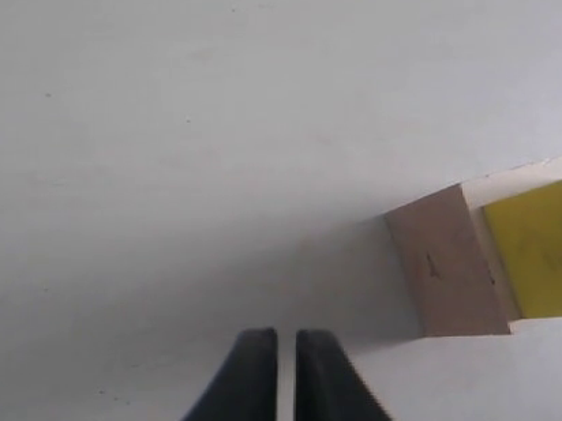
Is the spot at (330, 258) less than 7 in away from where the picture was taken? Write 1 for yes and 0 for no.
0

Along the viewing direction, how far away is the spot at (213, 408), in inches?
~3.5 in

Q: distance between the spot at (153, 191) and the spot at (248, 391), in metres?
~0.292 m

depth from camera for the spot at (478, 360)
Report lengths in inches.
~16.4 in

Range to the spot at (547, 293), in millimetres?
~317 mm

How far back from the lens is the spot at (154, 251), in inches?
~14.5 in

